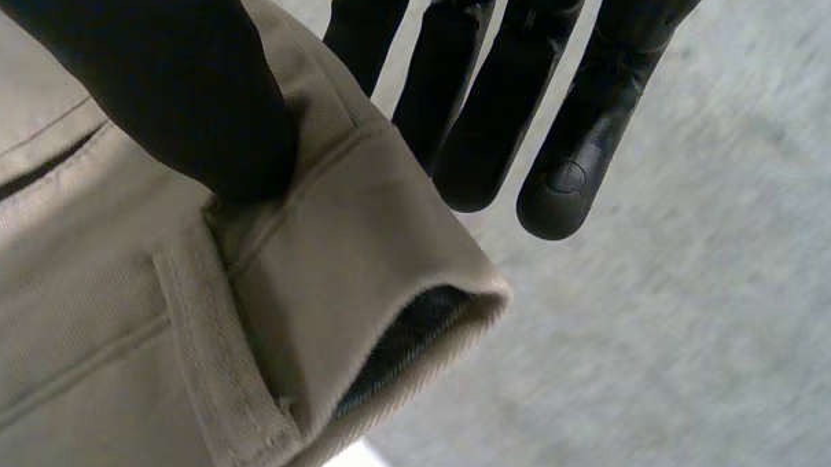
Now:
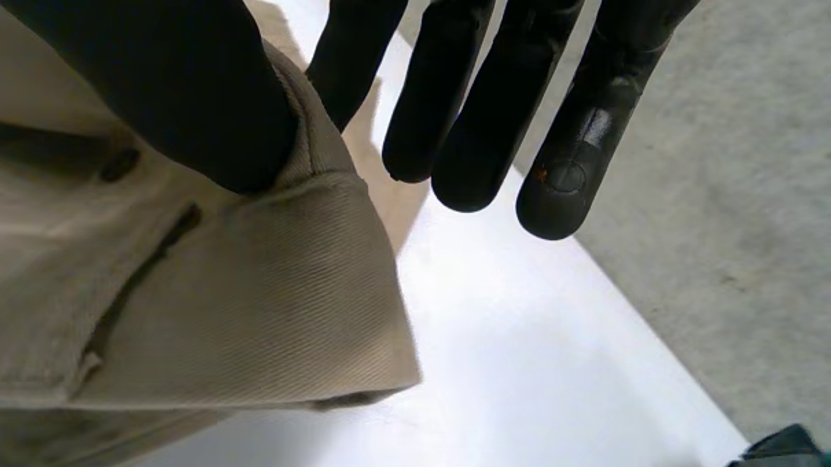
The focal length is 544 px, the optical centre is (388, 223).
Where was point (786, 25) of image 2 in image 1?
[542, 251]
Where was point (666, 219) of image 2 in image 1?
[469, 436]
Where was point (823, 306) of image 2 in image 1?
out of view
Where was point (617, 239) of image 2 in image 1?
[425, 460]
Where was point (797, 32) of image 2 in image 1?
[551, 257]
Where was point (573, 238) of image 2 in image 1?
[381, 463]
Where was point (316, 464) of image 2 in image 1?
out of view
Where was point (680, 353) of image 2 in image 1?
out of view
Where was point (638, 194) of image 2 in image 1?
[439, 411]
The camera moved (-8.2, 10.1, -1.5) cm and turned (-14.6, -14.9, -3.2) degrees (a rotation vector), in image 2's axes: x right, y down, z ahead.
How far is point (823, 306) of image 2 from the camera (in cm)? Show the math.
In image 1: out of view, so can't triangulate
Depth by eye ≈ 58.4 cm
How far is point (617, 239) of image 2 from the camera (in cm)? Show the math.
In image 1: (425, 460)
Lens distortion: small
With the camera's turn undone = (425, 460) rotated by (14.6, 14.9, 3.2) degrees = (556, 321)
Parallax in y = 321 - 239 = 82 px
Pixels from centre = 321 - 223 = 98 px
Depth = (focal length * move down - pixels from centre * move ahead) / parallax = (544 * 10.1 - 98 * (-1.5)) / 82 = (5494.4 - (-147)) / 82 = 5641.4 / 82 = 68.8 cm
